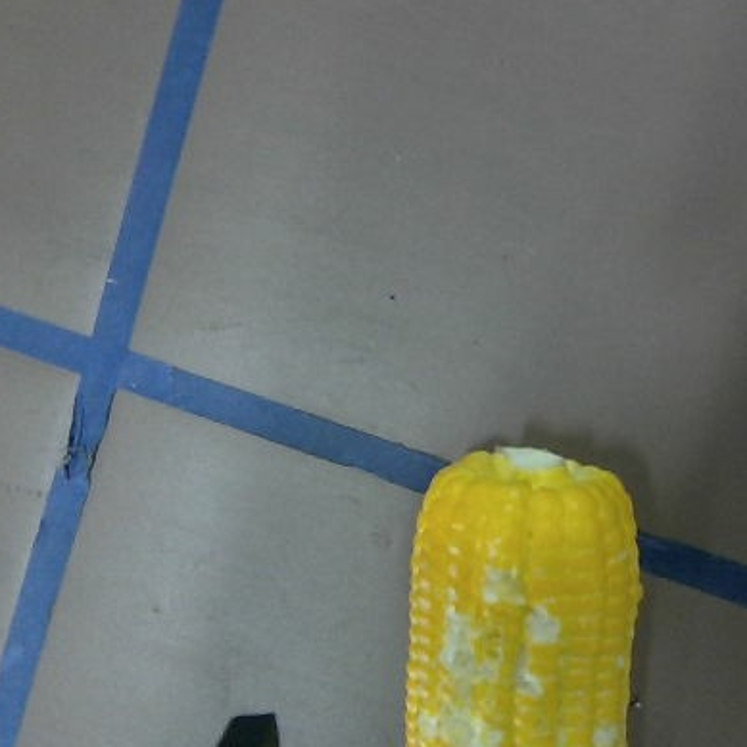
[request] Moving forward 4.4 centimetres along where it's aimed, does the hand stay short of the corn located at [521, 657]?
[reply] no
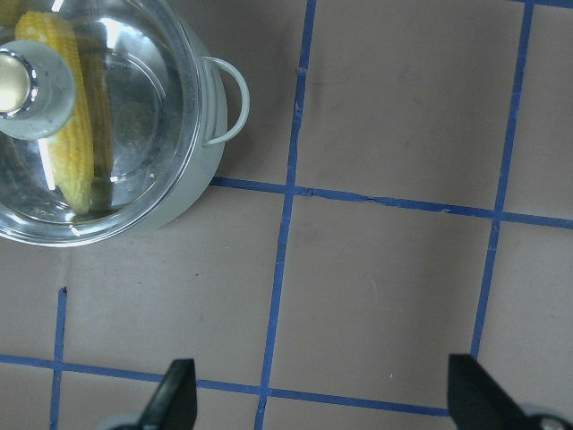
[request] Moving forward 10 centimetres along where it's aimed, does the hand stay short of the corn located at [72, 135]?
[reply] yes
